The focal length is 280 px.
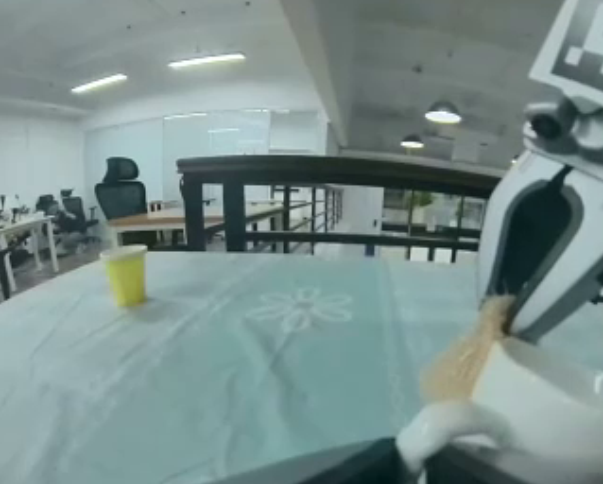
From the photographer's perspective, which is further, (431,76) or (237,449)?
(431,76)

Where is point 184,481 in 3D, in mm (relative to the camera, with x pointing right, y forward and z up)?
(-84, 143, -138)

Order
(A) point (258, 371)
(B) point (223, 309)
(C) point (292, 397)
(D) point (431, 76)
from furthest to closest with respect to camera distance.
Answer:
(D) point (431, 76) → (B) point (223, 309) → (A) point (258, 371) → (C) point (292, 397)

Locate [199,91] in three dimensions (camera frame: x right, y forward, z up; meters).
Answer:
(-1.955, 5.338, 2.734)

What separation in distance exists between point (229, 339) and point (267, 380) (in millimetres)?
98

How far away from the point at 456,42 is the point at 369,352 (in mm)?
5082

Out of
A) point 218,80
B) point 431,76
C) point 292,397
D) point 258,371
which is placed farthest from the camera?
point 218,80

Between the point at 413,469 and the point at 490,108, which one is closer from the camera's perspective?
the point at 413,469

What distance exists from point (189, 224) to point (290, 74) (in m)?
4.729

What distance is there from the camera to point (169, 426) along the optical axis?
0.193 meters

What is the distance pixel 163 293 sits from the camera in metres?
0.492

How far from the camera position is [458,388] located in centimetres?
13.3

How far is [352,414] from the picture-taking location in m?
0.191

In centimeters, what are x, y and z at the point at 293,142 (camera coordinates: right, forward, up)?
(-19.4, 560.5, 187.4)

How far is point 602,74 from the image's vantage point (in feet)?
0.259

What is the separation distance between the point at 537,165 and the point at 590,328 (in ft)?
1.269

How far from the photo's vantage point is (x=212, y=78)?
5.107m

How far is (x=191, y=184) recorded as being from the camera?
3.241ft

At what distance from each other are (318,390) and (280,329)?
0.413 feet

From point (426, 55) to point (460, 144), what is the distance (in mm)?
2062

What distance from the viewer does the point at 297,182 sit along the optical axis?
916 millimetres

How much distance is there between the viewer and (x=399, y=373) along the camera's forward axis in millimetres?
240

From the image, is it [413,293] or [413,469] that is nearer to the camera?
[413,469]
